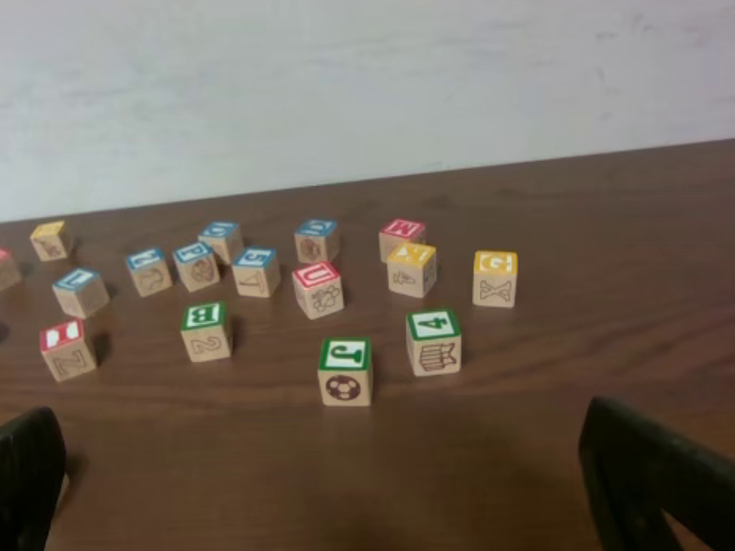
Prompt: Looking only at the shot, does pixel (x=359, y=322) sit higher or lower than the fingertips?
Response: Pixel (x=359, y=322) is higher in the shot.

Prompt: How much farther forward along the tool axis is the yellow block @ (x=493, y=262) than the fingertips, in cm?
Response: 27.3 cm in the pointing direction.

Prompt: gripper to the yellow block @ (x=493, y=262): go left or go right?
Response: My answer: right.

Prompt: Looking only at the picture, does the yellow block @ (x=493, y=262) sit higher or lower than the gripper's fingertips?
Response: In the picture, the yellow block @ (x=493, y=262) appears higher than the gripper's fingertips.

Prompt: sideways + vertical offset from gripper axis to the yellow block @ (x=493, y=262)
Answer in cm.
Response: Move 13.3 cm right and 8.3 cm down.

